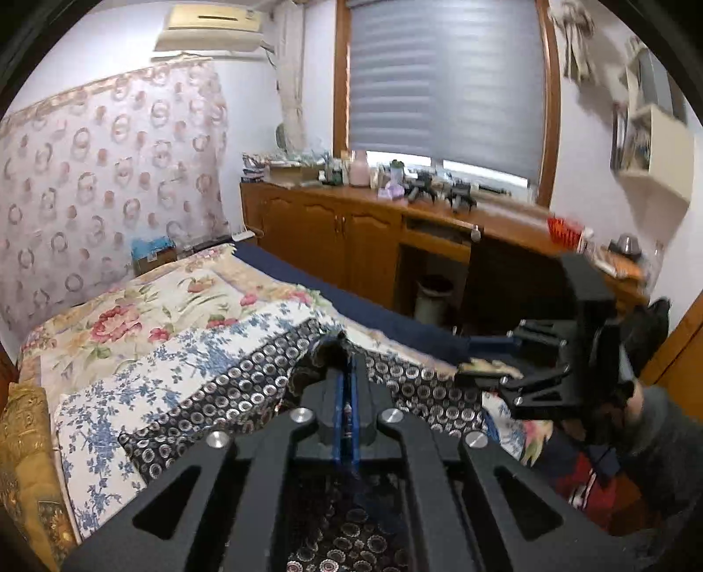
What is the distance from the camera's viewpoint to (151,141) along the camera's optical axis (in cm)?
129.2

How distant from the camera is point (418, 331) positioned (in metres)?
0.868

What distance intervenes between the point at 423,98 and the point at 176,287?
1747 mm

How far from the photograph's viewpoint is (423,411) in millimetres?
306

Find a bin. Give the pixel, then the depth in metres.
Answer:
(433, 297), 1.544 metres

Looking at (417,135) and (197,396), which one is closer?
(197,396)

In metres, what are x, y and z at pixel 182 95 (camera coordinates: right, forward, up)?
(-1.208, 1.284, 1.428)

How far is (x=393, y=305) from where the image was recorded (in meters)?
1.546

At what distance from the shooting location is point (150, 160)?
135.1cm

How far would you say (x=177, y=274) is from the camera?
1148 mm

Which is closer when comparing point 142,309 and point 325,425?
point 325,425

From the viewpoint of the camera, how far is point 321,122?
178.8cm

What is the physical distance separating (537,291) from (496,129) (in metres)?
1.078

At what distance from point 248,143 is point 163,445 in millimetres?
2342

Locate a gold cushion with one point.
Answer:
(22, 449)

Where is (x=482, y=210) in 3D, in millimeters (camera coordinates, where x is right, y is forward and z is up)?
(746, 1332, 455)

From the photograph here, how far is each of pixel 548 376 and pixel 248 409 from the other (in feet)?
1.077

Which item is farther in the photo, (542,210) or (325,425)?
(542,210)

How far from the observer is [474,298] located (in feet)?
2.639
